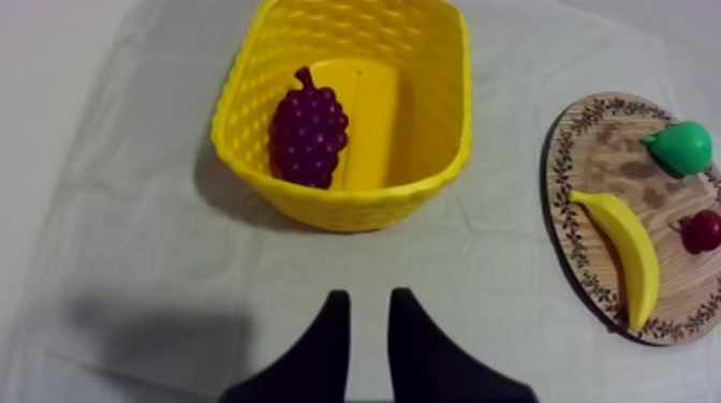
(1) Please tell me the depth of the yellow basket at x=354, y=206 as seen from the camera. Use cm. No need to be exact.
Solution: 29 centimeters.
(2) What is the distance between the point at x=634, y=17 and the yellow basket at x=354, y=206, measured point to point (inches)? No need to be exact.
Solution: 23 inches.
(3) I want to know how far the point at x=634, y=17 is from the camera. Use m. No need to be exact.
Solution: 0.52 meters.
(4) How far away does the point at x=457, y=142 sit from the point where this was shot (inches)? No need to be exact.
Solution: 12 inches.
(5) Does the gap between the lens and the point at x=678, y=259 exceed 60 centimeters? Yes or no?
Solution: No.
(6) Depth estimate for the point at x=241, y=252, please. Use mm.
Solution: 381 millimeters.
